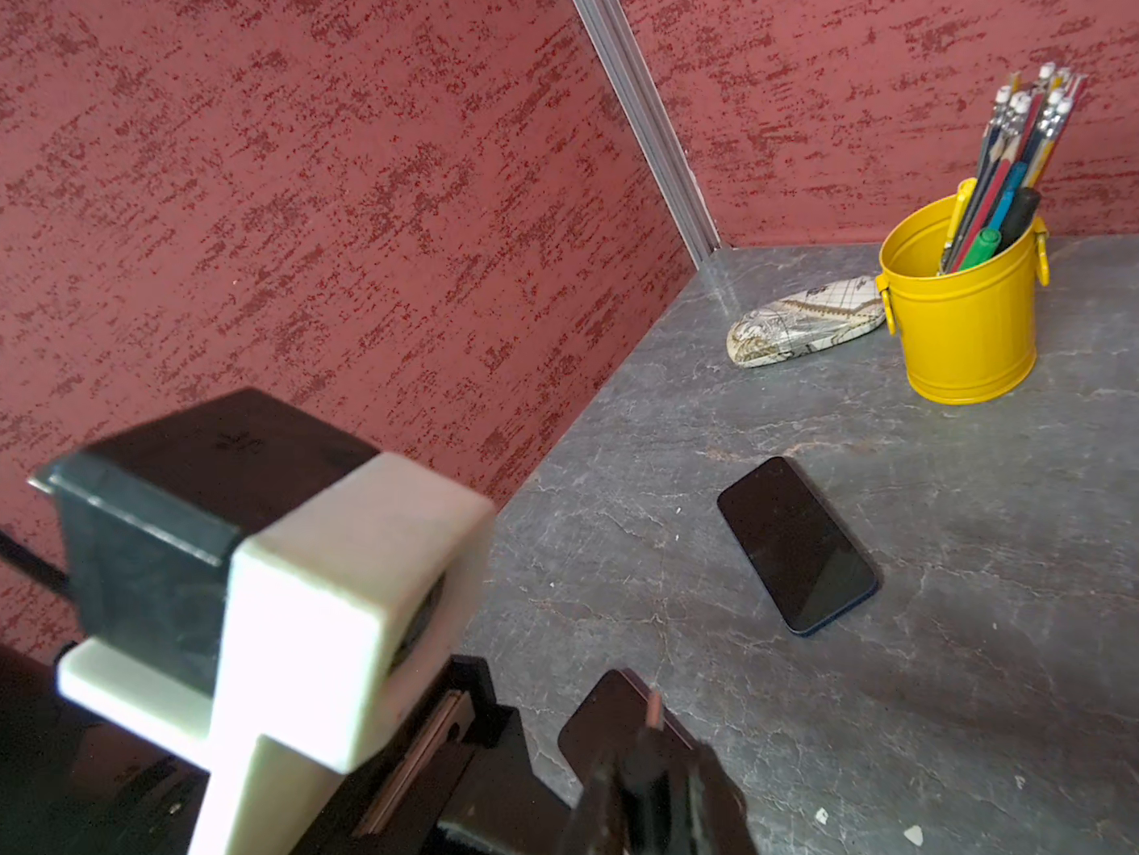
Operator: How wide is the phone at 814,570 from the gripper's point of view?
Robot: ~2.8 inches.
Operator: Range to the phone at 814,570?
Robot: ~15.7 inches.
